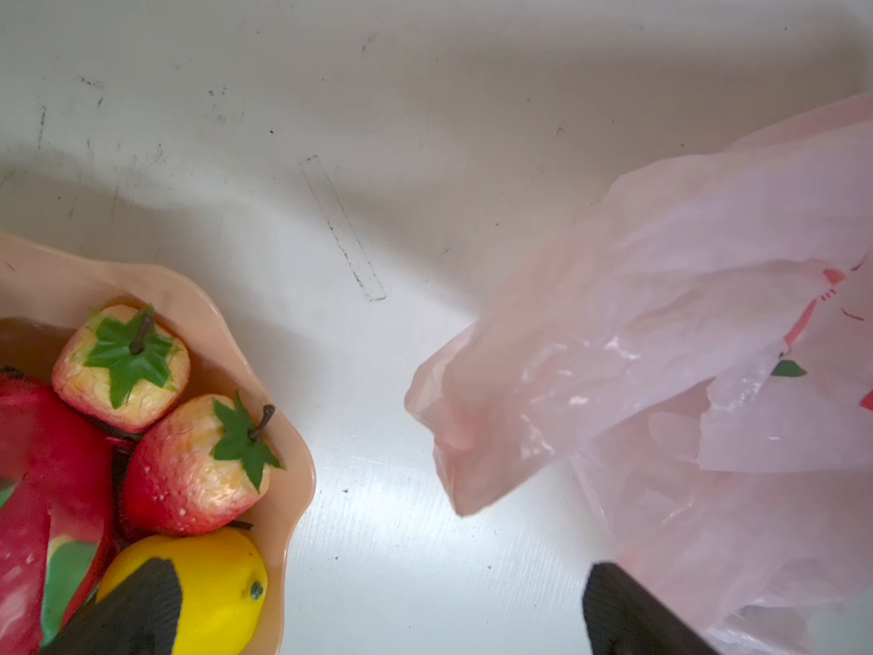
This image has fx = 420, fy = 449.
Operator: How far away is the peach plate at column 295, row 488 from the hand's fingertips?
a) 57 mm b) 562 mm c) 262 mm d) 123 mm
Robot: d
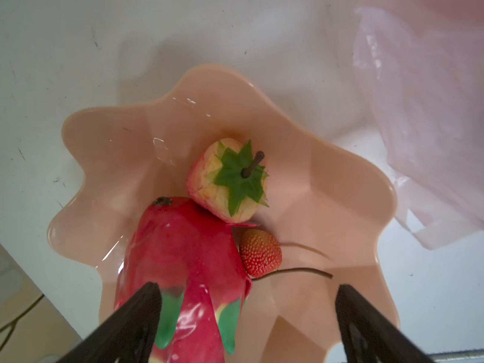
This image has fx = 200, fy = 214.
Operator: How far away is the green cap from the hand's fingertips?
a) 57 mm b) 105 mm
Robot: a
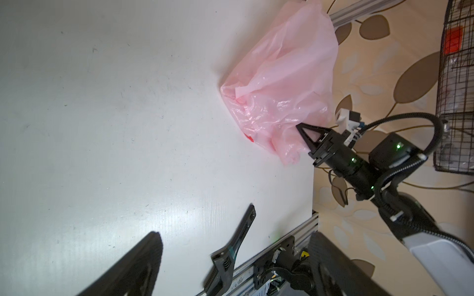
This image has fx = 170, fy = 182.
Operator: How far away is the black adjustable wrench at column 230, row 253 from the hand's fingertips?
a) 117 mm b) 192 mm c) 315 mm
Robot: c
